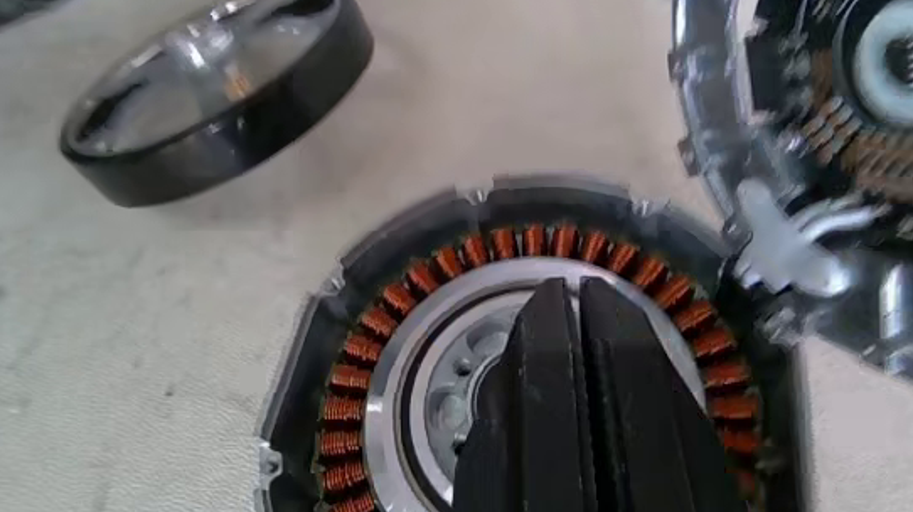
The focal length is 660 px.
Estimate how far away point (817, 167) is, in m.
0.099
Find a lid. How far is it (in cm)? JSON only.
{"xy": [192, 135], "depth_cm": 14.1}
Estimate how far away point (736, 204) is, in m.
0.112
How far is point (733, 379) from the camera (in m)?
0.110
